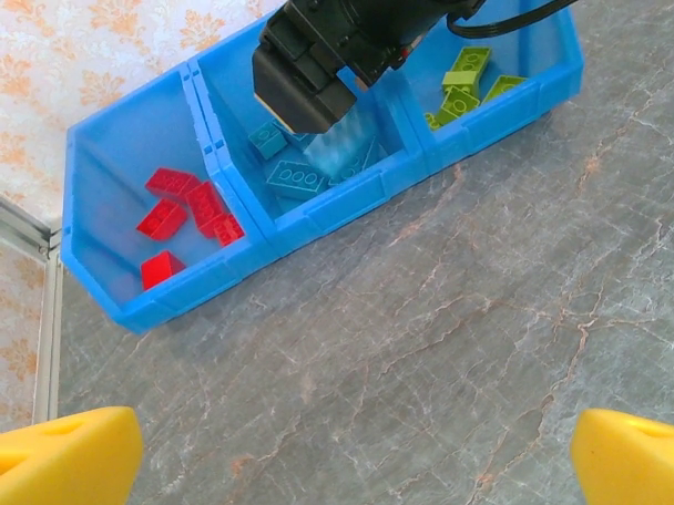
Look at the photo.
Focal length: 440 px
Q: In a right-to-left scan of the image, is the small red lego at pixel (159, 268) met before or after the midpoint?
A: After
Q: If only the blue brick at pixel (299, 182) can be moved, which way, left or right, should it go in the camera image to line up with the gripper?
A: Right
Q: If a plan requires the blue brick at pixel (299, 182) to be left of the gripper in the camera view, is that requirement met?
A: Yes
